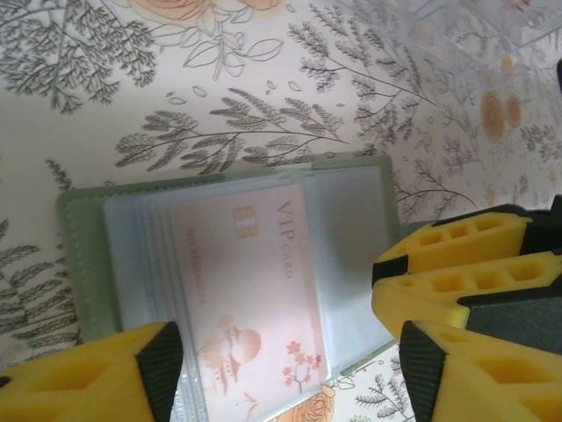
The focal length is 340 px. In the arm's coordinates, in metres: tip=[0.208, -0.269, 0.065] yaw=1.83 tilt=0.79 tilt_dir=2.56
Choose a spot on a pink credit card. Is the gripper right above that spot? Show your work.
Pink credit card: at (250, 281)
Spot straight below the gripper: (224, 309)
Gap right in the picture: about 0.011 m
Gap up in the picture: about 0.010 m
Picture right, in the arm's axes = (cos(yaw), sin(yaw)) = (cos(1.83), sin(1.83)) = (-0.256, 0.967)
Picture up, in the arm's axes = (-sin(yaw), cos(yaw)) = (-0.967, -0.256)
Move = gap right * picture right + gap up * picture up = 0.011 * (-0.256, 0.967) + 0.010 * (-0.967, -0.256) = (-0.012, 0.008) m
New position = tip + move = (0.208, -0.269) + (-0.012, 0.008) = (0.196, -0.261) m
Length of the move = sqrt((-0.012)^2 + 0.008^2) = 0.014 m
Lined up (within 0.02 m)? 0.014 < 0.02, so yes
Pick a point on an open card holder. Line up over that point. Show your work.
Open card holder: at (83, 255)
Spot straight below the gripper: (224, 309)
Gap right in the picture: about -0.045 m
Gap up in the picture: about 0.022 m
Picture right, in the arm's axes = (cos(yaw), sin(yaw)) = (cos(1.83), sin(1.83)) = (-0.256, 0.967)
Picture up, in the arm's axes = (-sin(yaw), cos(yaw)) = (-0.967, -0.256)
Move = gap right * picture right + gap up * picture up = -0.045 * (-0.256, 0.967) + 0.022 * (-0.967, -0.256) = (-0.010, -0.049) m
New position = tip + move = (0.208, -0.269) + (-0.010, -0.049) = (0.198, -0.318) m
Length of the move = sqrt((-0.010)^2 + (-0.049)^2) = 0.050 m
Lined up before moving (within 0.02 m)? 0.050 >= 0.02, so no
